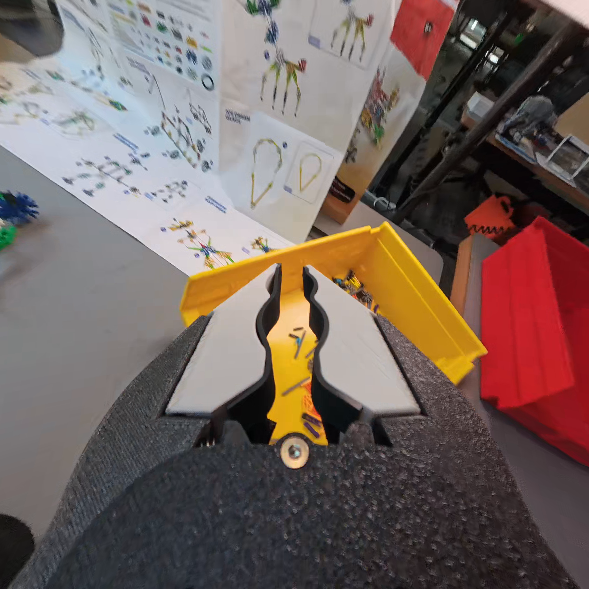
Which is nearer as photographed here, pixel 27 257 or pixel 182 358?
pixel 182 358

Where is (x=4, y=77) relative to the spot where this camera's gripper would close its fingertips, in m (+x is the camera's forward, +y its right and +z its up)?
(0.233, -0.454, 0.324)

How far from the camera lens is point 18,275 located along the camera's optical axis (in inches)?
10.73

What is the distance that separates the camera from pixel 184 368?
0.246ft

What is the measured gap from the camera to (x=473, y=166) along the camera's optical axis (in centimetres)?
205.4

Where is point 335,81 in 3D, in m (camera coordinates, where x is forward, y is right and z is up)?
(0.272, 0.045, 0.234)

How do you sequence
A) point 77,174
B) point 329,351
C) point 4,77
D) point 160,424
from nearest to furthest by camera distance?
point 160,424 < point 329,351 < point 77,174 < point 4,77

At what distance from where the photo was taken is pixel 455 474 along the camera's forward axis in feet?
0.171

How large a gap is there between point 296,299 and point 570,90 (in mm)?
2780

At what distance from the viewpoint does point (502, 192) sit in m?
1.879

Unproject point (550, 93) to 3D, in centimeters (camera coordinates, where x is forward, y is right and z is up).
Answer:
(185.2, 191.8, 150.5)

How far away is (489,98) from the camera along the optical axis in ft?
4.342

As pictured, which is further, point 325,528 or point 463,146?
point 463,146

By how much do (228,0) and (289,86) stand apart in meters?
0.098

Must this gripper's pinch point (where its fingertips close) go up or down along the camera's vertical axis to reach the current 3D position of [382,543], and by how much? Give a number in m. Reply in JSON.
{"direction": "down", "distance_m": 0.055}

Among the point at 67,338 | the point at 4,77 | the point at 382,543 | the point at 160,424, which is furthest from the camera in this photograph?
the point at 4,77

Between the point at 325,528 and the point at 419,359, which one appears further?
the point at 419,359

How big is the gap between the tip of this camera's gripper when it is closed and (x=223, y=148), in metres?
0.329

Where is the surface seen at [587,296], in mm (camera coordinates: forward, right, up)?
(421, 498, -4)

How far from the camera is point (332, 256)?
1.138 feet

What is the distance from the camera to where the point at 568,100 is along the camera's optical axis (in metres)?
1.762

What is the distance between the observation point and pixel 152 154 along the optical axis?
0.411 m

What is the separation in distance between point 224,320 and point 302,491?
6.2 centimetres

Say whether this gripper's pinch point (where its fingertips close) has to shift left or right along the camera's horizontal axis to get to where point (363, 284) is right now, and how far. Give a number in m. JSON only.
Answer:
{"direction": "right", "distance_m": 0.117}

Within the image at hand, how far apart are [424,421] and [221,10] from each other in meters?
0.421

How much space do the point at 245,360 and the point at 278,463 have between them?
33 mm

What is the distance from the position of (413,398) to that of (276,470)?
0.133ft
